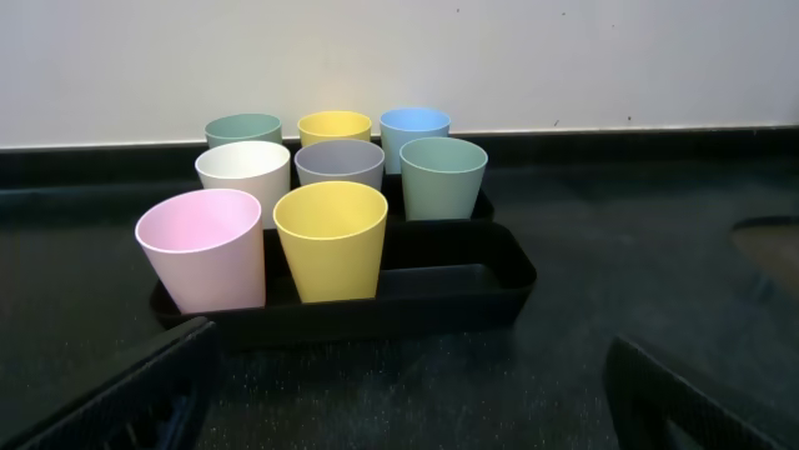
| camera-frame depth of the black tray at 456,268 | 35.4 cm |
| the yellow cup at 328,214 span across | 6.3 cm |
